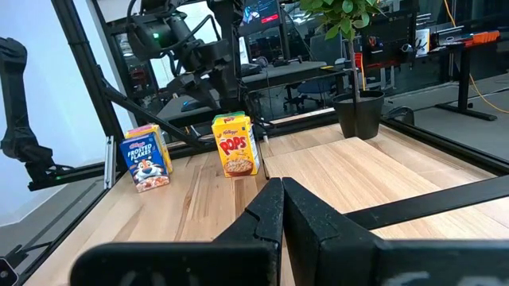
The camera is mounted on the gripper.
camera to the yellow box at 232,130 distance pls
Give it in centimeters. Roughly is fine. 53
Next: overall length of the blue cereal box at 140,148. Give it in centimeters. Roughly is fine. 12
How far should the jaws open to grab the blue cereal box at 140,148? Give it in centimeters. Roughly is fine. 8
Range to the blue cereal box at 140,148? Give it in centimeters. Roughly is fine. 57
